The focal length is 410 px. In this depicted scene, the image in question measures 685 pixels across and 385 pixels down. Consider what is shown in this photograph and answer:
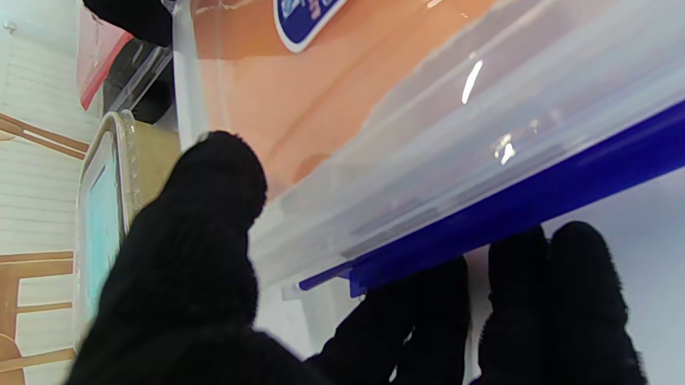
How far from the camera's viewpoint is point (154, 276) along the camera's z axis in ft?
0.211

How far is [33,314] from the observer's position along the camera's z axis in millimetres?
465

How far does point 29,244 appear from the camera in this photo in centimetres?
49.2

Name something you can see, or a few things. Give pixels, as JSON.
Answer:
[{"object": "blue strip", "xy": [616, 165]}, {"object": "teal-lidded", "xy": [101, 210]}]

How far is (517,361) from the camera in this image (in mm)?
87

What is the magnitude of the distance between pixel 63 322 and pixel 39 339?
0.025m

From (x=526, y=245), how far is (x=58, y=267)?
536 mm

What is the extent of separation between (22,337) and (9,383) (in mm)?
46

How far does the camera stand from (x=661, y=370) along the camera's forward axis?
10.8 cm

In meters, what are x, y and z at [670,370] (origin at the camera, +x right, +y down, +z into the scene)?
(0.094, 0.051, 0.106)

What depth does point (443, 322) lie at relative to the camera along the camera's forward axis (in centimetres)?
11.7

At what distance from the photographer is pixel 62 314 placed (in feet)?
1.575

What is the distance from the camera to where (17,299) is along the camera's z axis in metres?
0.462

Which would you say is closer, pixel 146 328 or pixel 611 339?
pixel 146 328

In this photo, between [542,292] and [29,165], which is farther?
[29,165]

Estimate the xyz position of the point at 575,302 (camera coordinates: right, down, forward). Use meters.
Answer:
(0.055, 0.026, 0.092)

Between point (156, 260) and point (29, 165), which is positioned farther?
point (29, 165)
